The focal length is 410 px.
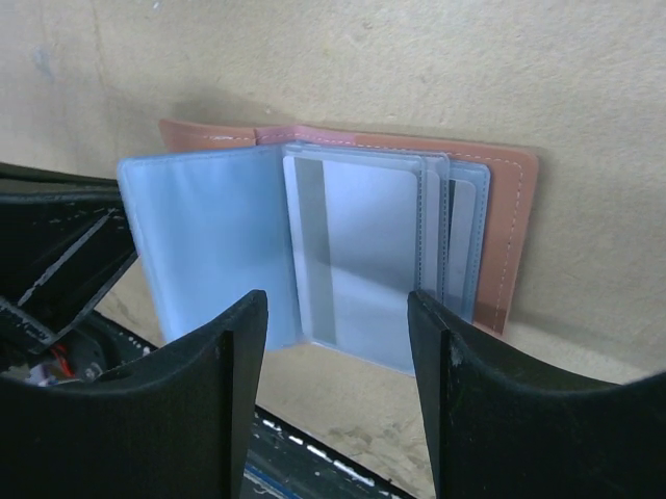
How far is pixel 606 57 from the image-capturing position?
0.10m

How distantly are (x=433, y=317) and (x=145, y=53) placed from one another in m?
0.17

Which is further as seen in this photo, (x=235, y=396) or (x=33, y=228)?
(x=33, y=228)

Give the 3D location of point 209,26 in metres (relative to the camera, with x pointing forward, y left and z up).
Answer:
(0.155, 0.050, 0.088)

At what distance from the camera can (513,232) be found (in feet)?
0.43

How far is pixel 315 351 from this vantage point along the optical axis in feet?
0.69

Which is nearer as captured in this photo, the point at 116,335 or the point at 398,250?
the point at 398,250

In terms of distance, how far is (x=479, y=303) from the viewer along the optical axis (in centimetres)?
14.6

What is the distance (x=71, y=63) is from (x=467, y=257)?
21.3cm

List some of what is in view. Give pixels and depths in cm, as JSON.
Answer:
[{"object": "sleeved grey credit card", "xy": [370, 244], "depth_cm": 15.1}]

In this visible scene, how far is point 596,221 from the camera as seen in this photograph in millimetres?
120

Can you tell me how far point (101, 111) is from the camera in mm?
208

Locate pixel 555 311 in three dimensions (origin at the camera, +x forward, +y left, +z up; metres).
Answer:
(0.138, -0.073, -0.019)

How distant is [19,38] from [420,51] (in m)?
0.22

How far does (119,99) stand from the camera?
0.20m

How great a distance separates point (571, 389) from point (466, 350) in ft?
0.09

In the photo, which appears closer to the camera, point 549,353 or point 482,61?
point 482,61

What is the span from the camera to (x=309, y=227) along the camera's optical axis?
159 millimetres
